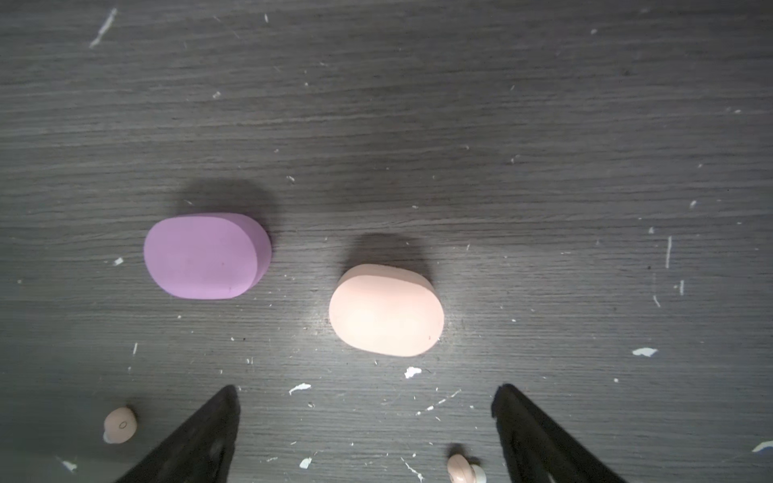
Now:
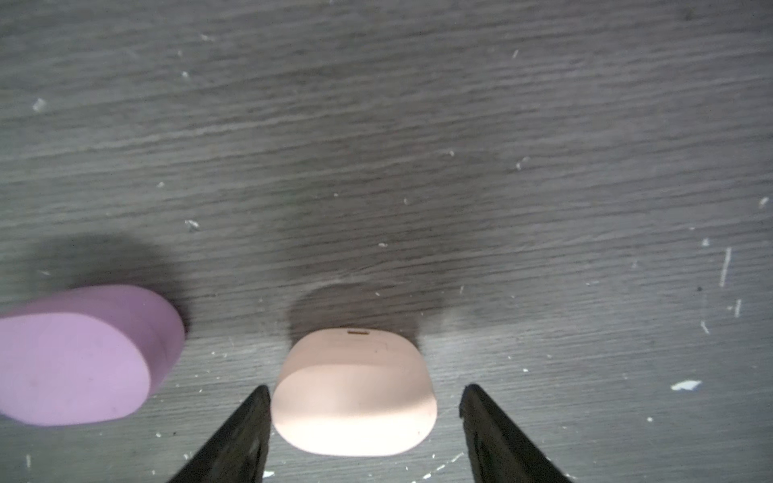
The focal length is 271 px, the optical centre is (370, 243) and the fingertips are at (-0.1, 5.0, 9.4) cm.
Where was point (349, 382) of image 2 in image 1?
[386, 290]
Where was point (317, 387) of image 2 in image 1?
[363, 292]
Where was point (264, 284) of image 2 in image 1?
[330, 227]
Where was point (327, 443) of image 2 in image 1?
[364, 340]
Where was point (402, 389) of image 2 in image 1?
[420, 301]
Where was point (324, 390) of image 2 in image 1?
[368, 294]
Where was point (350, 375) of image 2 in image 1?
[387, 285]
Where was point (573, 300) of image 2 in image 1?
[551, 265]
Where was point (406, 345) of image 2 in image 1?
[425, 280]
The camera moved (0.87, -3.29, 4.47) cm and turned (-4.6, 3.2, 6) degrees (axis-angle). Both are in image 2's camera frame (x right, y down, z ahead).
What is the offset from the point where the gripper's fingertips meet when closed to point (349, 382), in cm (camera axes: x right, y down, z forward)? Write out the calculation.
In image 1: (386, 290)
Lens distortion: small
Without the rotation = (386, 290) rotated by (4.6, -3.2, -6) degrees = (374, 267)
Parallax in y = 267 − 382 = -115 px
Pixels from centre = 267 − 243 = 24 px
Depth = (focal length × move down − pixels from centre × move ahead) ÷ parallax = (271 × (-3.29) − 24 × 4.47) ÷ (-115) = (-891.59 − 107.28) ÷ (-115) = -998.87 ÷ (-115) = 8.7 cm
Right of the camera ≈ -0.6 cm
Down from the camera ≈ 4.2 cm
Offset = (right, down, depth) − fingertips = (-0.6, 4.2, 8.7) − (-0.1, 5.0, 9.4) = (-0.5, -0.8, -0.7) cm
Between the fingers? maybe
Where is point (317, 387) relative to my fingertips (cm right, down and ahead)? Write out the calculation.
In image 1: (363, 292)
Lens distortion: small
Without the rotation = (363, 292) rotated by (4.6, -3.2, -6) degrees = (352, 271)
Parallax in y = 271 − 387 = -116 px
Pixels from centre = 271 − 243 = 28 px
Depth = (focal length × move down − pixels from centre × move ahead) ÷ parallax = (271 × (-3.29) − 28 × 4.47) ÷ (-116) = (-891.59 − 125.16) ÷ (-116) = -1016.75 ÷ (-116) = 8.8 cm
Right of the camera ≈ -1.7 cm
Down from the camera ≈ 4.4 cm
Offset = (right, down, depth) − fingertips = (-1.7, 4.4, 8.8) − (-0.1, 5.0, 9.4) = (-1.6, -0.6, -0.6) cm
Between the fingers? yes
